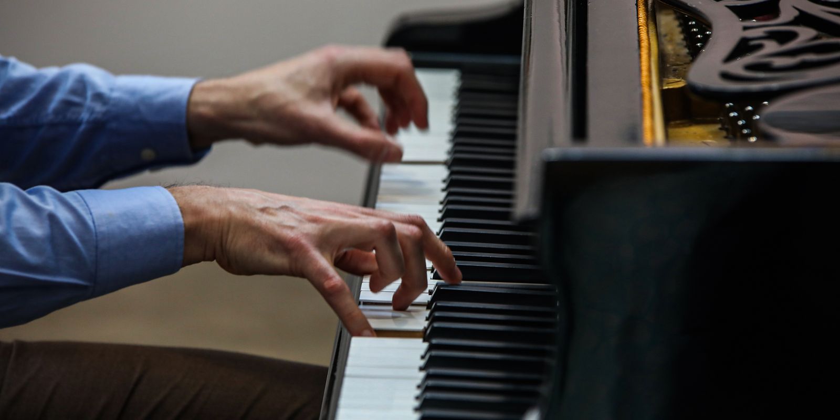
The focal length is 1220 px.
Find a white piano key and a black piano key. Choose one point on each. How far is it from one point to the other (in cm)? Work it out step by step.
White piano key: at (385, 372), depth ~ 80.0 cm
Black piano key: at (489, 333), depth ~ 79.6 cm
Offset in the image plane ~ 7.3 cm
Depth offset = 80.0 - 79.6 = 0.4 cm
Total distance = sqrt(offset in the image plane**2 + depth offset**2) = sqrt(7.3**2 + 0.4**2) = 7.3 cm
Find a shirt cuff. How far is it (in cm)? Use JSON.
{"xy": [134, 235], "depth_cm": 89.2}
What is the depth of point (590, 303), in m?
0.67
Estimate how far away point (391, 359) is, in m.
0.81
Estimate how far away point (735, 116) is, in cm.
84.2
